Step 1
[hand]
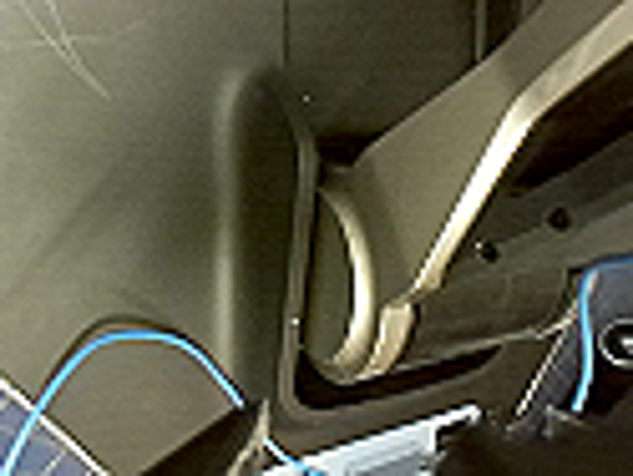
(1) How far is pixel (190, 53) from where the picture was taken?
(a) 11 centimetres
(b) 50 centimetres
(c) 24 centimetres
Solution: (c)
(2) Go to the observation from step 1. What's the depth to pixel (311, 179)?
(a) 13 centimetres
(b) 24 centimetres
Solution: (b)
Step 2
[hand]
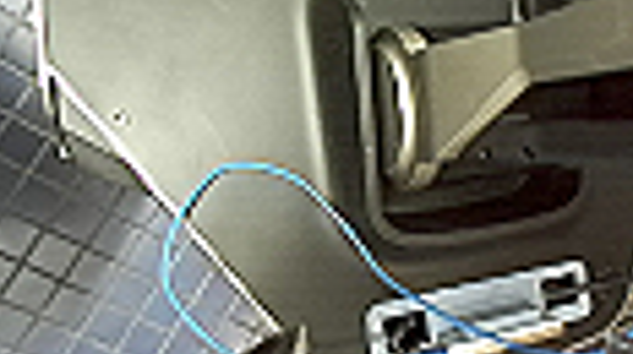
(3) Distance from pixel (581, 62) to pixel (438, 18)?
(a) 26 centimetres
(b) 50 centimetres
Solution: (a)
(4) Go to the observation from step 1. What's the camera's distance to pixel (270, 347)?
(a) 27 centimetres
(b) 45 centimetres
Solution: (a)
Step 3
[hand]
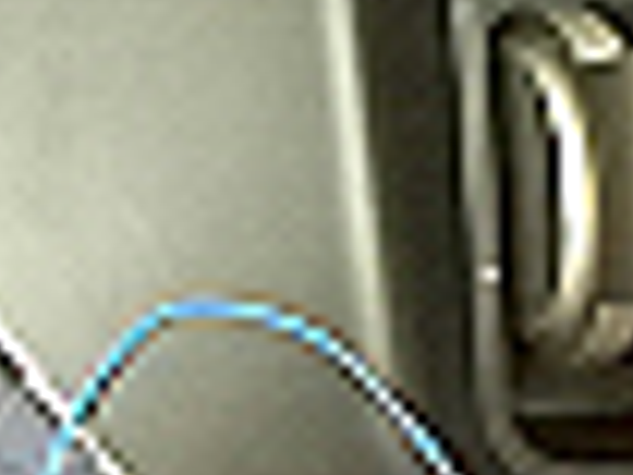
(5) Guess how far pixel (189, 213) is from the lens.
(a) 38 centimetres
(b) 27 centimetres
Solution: (a)
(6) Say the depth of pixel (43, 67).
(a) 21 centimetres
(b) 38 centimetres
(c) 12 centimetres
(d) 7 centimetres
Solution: (b)
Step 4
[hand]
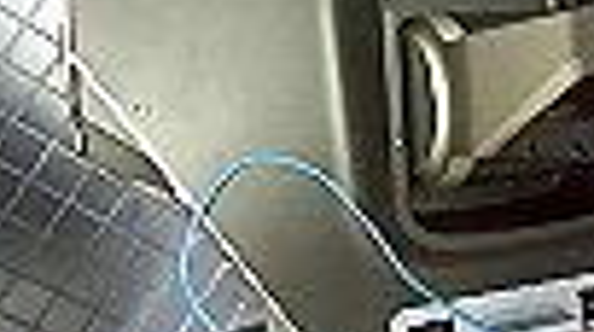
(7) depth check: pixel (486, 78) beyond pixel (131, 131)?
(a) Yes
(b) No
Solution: (b)
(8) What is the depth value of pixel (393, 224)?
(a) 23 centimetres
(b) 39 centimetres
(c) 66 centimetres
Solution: (b)
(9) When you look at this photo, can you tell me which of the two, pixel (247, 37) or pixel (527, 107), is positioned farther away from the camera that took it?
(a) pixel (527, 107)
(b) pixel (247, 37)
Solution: (b)
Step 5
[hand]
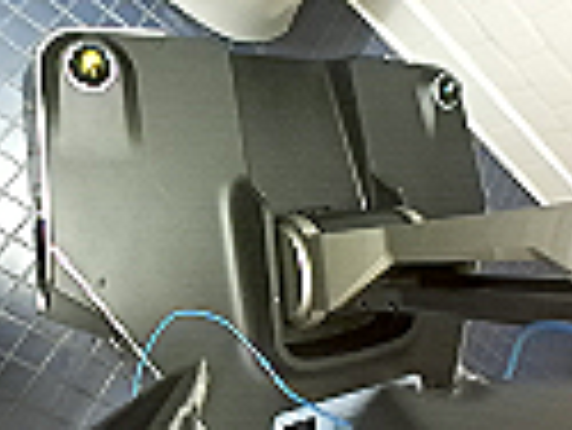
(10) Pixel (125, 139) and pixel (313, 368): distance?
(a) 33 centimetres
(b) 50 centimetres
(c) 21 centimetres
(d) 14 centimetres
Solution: (a)
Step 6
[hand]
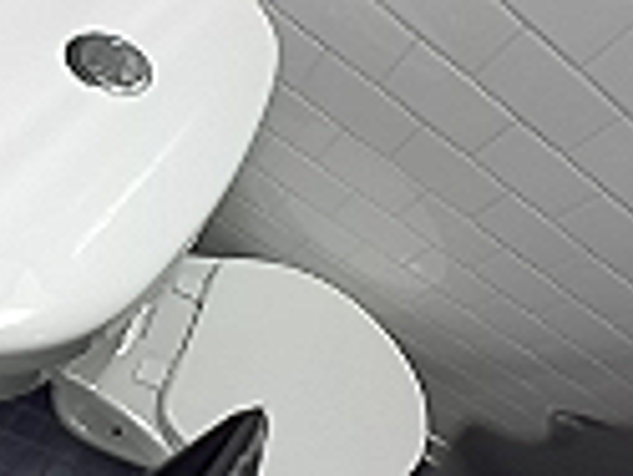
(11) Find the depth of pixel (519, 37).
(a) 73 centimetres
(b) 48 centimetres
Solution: (b)
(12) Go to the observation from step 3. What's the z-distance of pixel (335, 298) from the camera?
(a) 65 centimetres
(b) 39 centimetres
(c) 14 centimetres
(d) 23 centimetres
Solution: (b)
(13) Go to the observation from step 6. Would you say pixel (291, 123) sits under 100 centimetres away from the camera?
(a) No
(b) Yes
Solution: (b)
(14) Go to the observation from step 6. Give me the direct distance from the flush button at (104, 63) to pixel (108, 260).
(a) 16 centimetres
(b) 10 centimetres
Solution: (a)
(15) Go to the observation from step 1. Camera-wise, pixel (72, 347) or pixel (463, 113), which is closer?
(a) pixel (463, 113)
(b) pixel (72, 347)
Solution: (a)
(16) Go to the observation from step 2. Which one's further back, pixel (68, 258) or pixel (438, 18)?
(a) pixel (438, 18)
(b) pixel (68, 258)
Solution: (b)
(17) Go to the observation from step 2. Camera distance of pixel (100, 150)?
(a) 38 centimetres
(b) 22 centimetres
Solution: (a)
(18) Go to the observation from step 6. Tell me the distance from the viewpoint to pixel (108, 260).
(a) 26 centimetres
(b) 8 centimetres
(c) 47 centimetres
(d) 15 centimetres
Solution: (a)
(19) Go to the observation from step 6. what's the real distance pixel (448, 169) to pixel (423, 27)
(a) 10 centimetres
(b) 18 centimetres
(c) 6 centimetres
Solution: (b)
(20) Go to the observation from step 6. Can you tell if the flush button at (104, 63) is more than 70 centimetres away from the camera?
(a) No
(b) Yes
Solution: (a)
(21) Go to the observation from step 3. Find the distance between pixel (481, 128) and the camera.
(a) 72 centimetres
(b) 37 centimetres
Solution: (b)
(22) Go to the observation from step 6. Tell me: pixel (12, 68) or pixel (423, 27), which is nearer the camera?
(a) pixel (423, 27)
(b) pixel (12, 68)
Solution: (b)
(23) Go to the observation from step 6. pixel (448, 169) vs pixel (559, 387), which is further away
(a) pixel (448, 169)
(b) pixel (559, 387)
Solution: (b)
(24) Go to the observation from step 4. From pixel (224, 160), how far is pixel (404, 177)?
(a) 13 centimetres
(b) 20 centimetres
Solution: (a)
